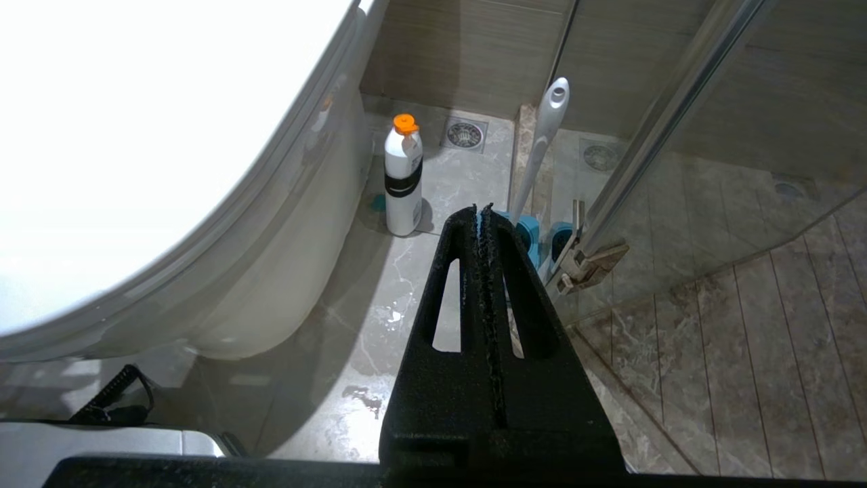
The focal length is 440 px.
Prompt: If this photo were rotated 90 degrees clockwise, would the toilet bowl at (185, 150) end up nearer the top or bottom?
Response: top

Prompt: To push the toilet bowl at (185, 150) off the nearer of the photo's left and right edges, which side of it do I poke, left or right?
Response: right

